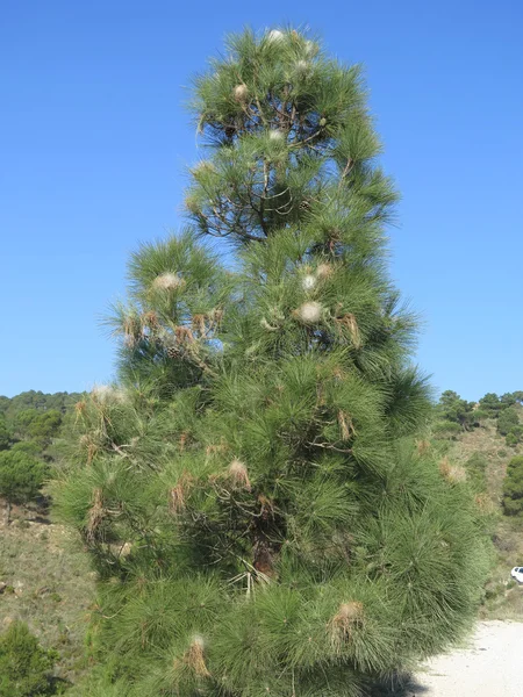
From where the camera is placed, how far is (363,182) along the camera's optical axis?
5.45 m

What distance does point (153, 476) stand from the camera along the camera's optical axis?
14.9 ft

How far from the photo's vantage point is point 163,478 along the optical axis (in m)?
4.08

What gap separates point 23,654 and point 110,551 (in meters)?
3.33

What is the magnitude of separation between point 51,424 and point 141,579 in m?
30.7

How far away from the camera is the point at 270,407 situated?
439 centimetres

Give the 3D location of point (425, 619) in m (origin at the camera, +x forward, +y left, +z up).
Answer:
(4.19, -0.91, -1.50)

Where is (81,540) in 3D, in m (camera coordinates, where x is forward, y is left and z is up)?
(4.45, 1.05, -1.13)

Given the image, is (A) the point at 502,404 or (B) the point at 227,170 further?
(A) the point at 502,404

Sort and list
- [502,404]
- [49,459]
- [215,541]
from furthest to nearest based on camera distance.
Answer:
[502,404] → [49,459] → [215,541]

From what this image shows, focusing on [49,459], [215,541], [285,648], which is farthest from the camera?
[49,459]

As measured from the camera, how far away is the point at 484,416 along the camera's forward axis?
49469 millimetres

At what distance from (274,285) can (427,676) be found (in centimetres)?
717

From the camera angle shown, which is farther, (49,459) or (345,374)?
(49,459)

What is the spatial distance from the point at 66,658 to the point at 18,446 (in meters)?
19.6

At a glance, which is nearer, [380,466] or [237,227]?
[380,466]

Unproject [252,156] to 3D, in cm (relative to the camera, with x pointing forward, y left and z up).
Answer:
(515, 6, 131)

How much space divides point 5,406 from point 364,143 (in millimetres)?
57033

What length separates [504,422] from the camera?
43.7 meters

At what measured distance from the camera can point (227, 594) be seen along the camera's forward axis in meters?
4.59

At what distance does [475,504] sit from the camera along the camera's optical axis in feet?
18.2

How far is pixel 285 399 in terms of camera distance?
4.25m

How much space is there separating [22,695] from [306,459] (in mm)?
4395
